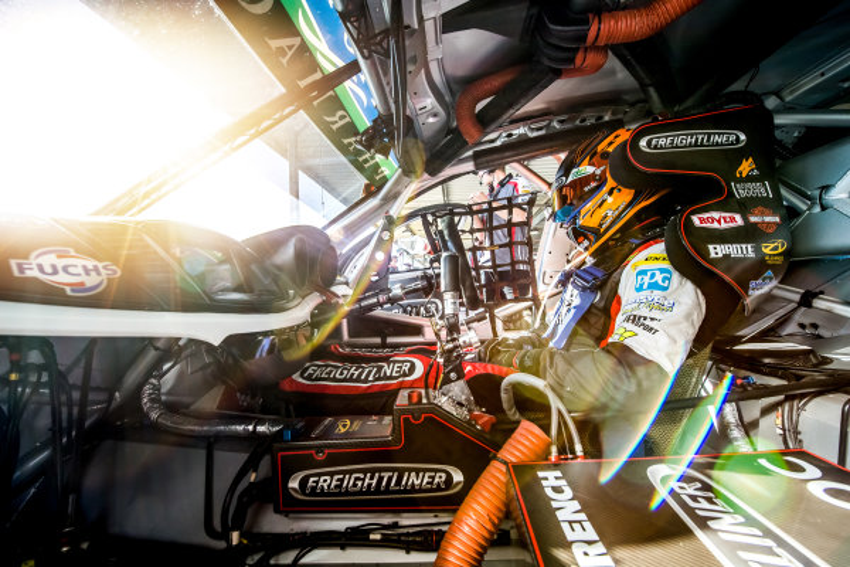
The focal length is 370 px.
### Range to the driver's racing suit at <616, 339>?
73 cm

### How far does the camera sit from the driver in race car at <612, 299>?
87 cm

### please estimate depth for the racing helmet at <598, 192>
97 cm

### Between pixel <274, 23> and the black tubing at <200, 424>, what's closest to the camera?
The black tubing at <200, 424>

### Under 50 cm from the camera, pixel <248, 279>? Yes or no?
No

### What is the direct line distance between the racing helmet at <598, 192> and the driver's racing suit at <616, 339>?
44 cm

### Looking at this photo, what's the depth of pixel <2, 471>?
60 cm

